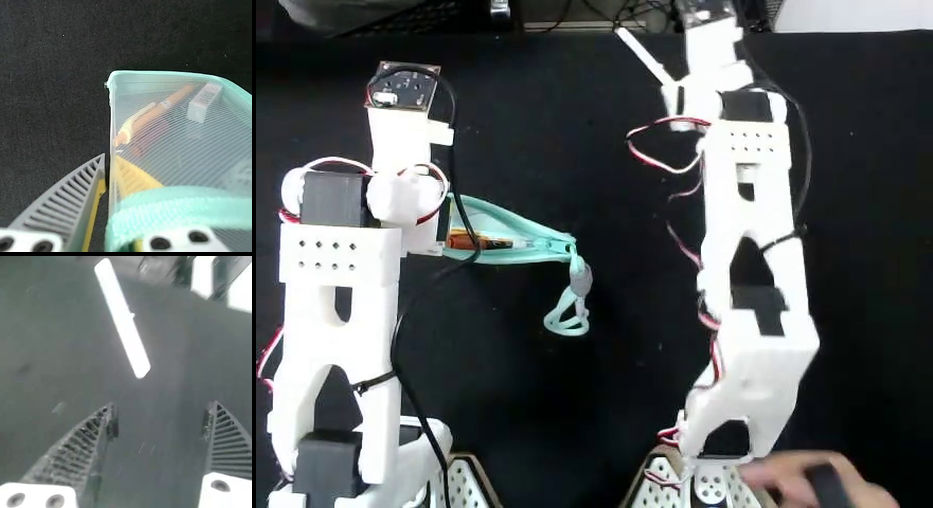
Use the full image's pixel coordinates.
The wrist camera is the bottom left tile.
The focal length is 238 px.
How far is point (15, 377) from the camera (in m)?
0.230
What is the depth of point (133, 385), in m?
0.247
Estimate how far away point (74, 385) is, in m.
0.237
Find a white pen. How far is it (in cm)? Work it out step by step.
Position in the image: (123, 319)
Edge pixels: (113, 322), (133, 314)
Apparent size = sqrt((133 - 113)^2 + (322 - 314)^2) = 22 px
Real size: about 2.5 cm
Distance = focal length * real size / apparent size = 238 * 2.5 / 22 = 27.0 cm
